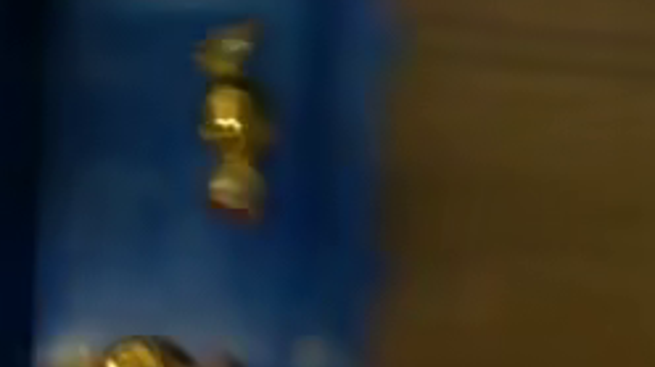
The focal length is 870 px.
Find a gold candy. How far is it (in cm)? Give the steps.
Position in the image: (233, 106)
Edges: (221, 31), (248, 216)
Apparent size = sqrt((248 - 221)^2 + (216 - 31)^2) = 187 px
True size ≈ 5.8 cm
Distance from the camera = focal length * true size / apparent size = 870 * 5.8 / 187 = 27.0 cm
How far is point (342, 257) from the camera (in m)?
0.190
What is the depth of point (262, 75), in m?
0.267
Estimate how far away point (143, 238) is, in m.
0.266
